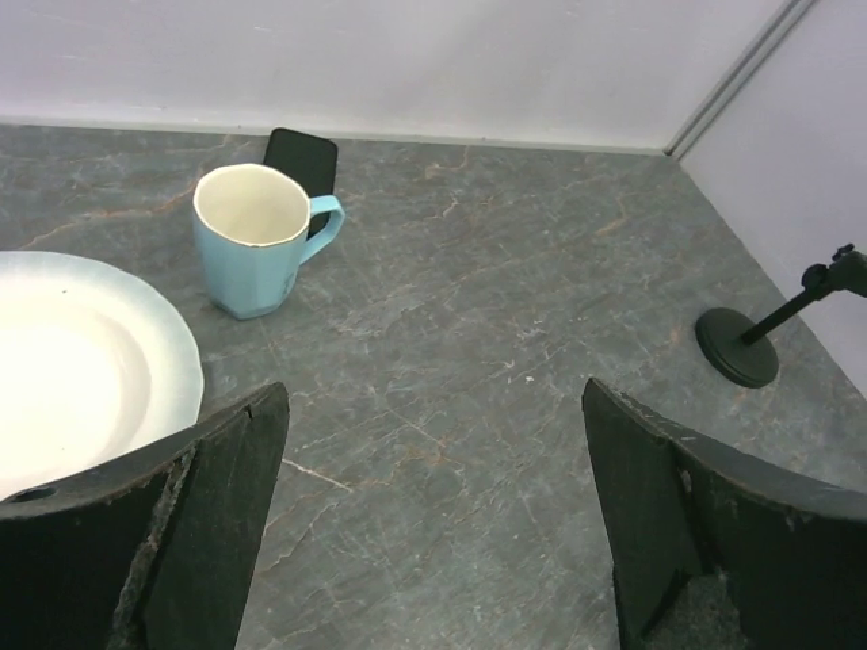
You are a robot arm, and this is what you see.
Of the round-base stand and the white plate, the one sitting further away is the round-base stand.
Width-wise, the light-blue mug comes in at 9 cm.
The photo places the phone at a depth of 58 cm.
